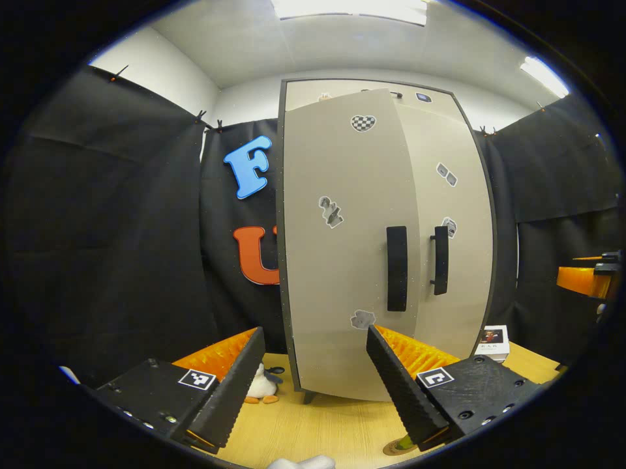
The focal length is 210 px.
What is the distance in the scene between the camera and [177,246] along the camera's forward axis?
2.449 ft

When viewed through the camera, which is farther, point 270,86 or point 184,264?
point 270,86

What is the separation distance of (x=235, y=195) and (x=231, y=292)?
529 millimetres

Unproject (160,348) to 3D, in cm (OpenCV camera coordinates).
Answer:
(-61.1, 51.1, 54.0)

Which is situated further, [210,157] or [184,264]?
[210,157]

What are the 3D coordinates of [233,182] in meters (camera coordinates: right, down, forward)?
(-0.386, -0.288, 0.937)

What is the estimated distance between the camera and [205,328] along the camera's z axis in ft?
2.666

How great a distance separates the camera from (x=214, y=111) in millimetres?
1216

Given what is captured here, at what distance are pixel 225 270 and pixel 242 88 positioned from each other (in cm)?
164.1

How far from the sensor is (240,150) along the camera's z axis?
925mm

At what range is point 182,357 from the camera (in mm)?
616

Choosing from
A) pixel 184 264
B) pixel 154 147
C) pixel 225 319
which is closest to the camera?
pixel 154 147

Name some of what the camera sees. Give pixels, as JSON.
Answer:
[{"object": "cabinet", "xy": [381, 247]}]

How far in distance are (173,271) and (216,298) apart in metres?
0.291

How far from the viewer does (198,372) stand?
6.5 centimetres

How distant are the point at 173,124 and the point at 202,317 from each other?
1025 millimetres

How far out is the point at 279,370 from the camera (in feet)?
1.539

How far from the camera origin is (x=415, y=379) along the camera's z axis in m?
0.066
